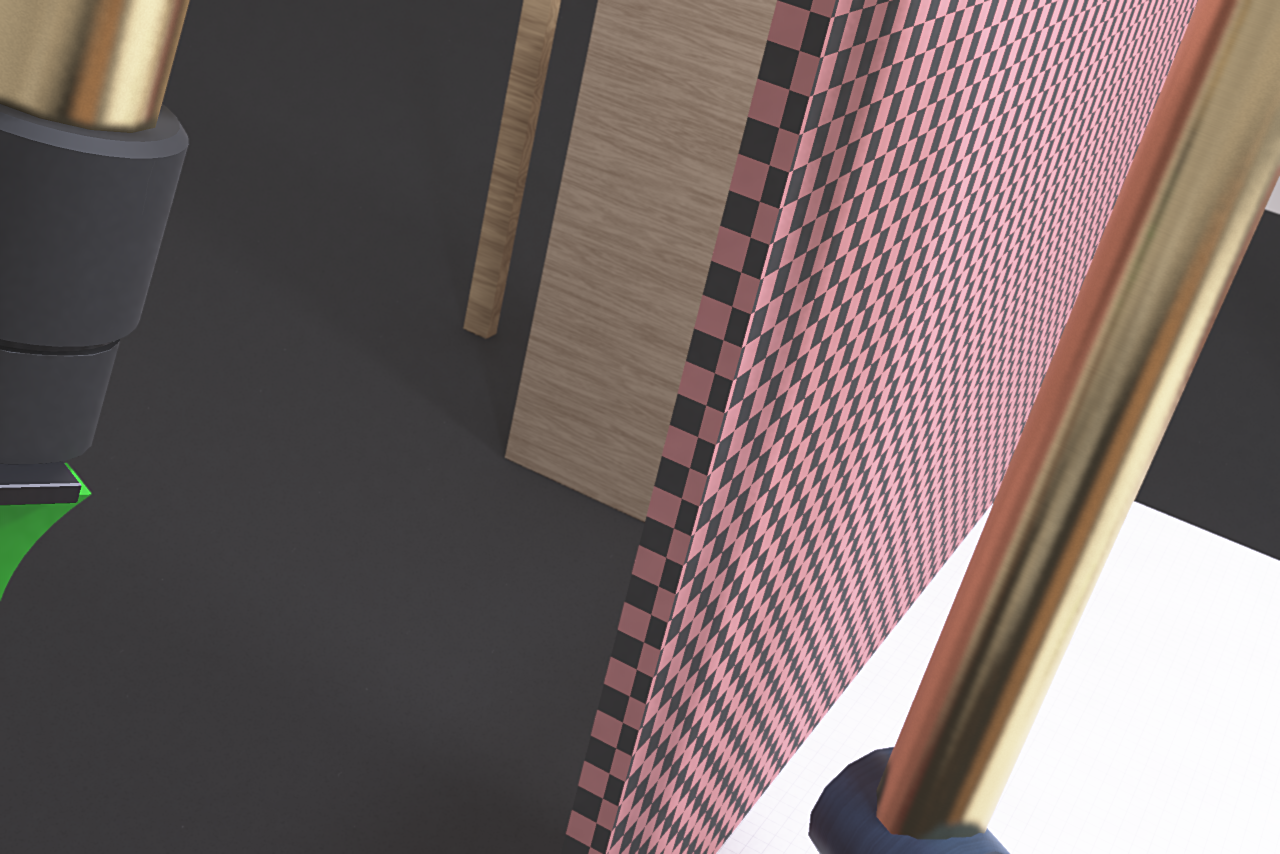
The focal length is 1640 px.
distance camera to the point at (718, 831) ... 89.9 cm
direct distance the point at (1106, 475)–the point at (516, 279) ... 273.6 cm
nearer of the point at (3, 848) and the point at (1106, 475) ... the point at (1106, 475)
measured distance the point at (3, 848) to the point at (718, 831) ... 107.2 cm
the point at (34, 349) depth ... 40.1 cm
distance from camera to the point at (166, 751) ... 186.5 cm
